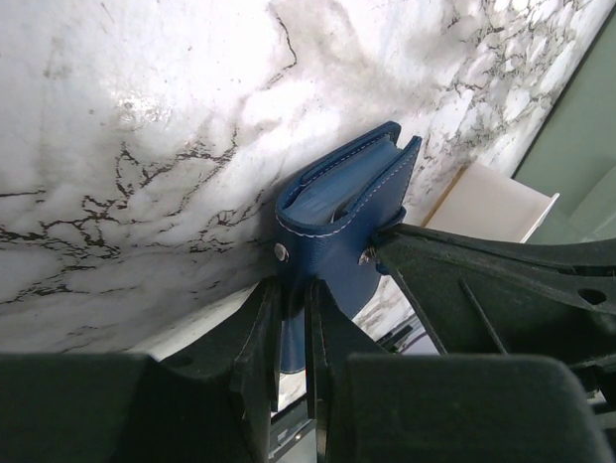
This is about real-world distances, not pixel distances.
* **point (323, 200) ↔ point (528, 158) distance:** 0.443 metres
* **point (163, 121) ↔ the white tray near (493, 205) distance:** 0.243 metres
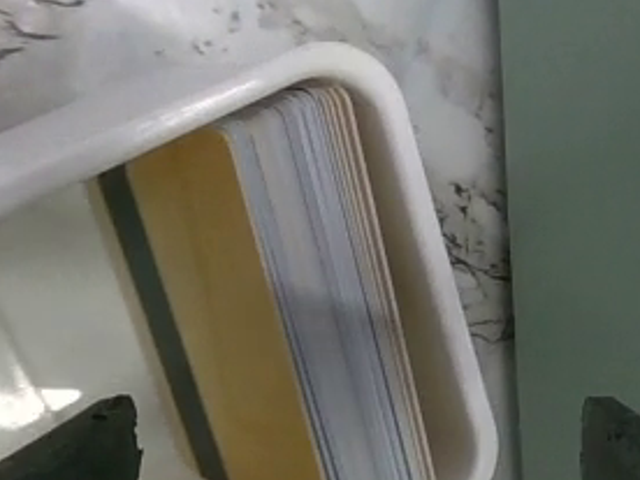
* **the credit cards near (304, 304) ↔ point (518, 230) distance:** 0.096 metres
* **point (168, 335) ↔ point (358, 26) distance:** 0.082 metres
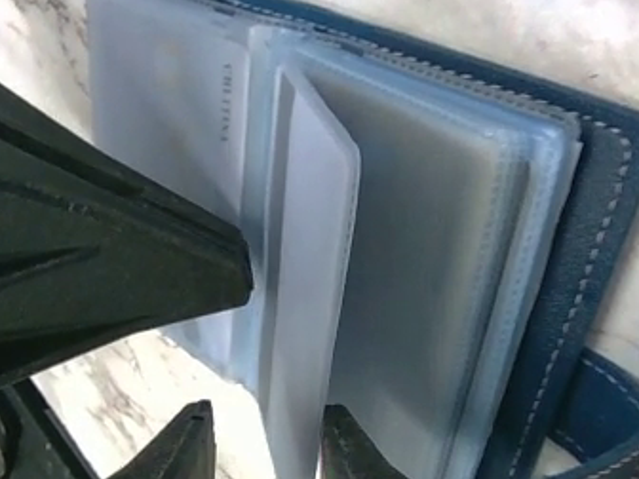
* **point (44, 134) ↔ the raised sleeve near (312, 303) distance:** 0.067 metres
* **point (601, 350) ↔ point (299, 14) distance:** 0.091 metres
